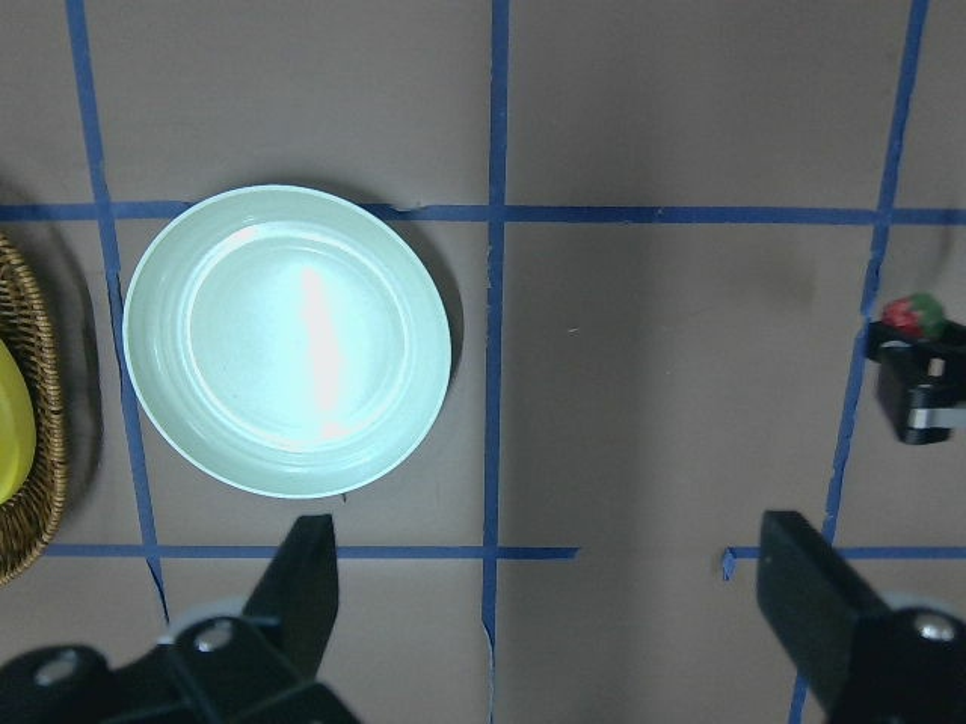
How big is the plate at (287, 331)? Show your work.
Real span ≈ 19.7 cm
Opposite edges: (124, 341), (449, 341)
Apparent span = 449 - 124 = 325 px
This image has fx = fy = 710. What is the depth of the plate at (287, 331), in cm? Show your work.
Distance = focal length × real span / apparent span = 710 × 19.7 / 325 = 43.0 cm
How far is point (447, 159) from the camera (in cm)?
42.2
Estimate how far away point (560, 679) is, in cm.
53.4
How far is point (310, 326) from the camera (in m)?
0.446
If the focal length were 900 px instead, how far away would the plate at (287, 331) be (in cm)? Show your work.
Distance = focal length × real span / apparent span = 900 × 19.7 / 325 = 54.6 cm
